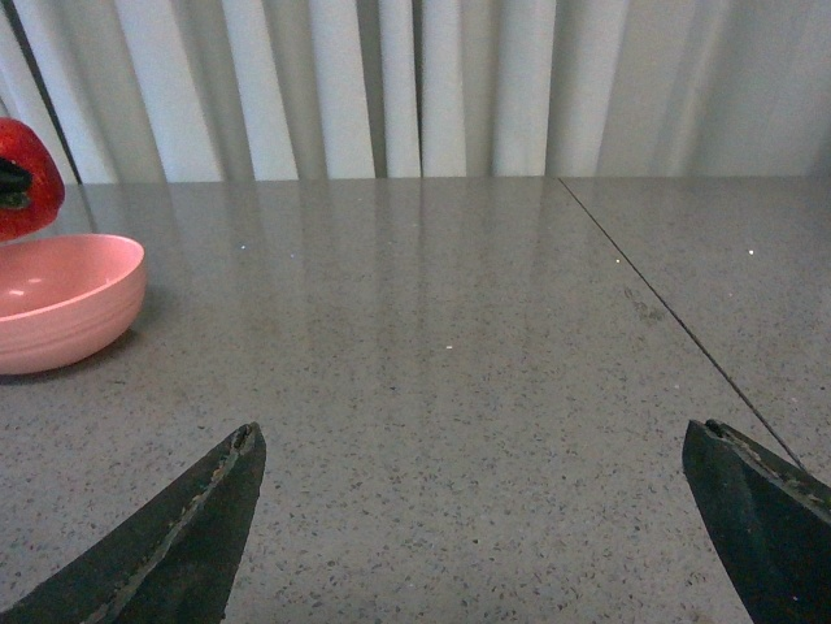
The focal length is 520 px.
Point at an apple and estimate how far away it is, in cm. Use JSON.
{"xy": [47, 195], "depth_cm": 35.4}
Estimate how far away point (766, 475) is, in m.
0.079
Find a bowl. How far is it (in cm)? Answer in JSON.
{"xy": [65, 319], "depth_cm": 29.9}
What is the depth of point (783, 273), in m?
0.443
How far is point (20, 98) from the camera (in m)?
0.667
